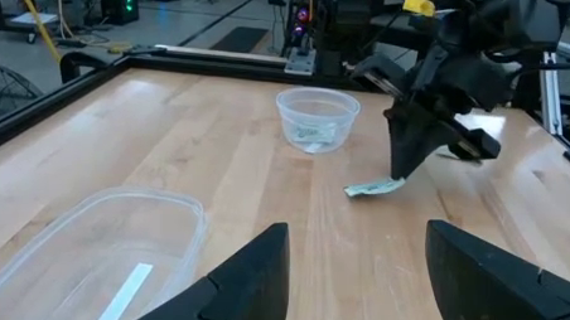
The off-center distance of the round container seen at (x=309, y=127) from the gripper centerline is two centimetres to the left.
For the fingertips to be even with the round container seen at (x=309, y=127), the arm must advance thirty-nine centimetres.
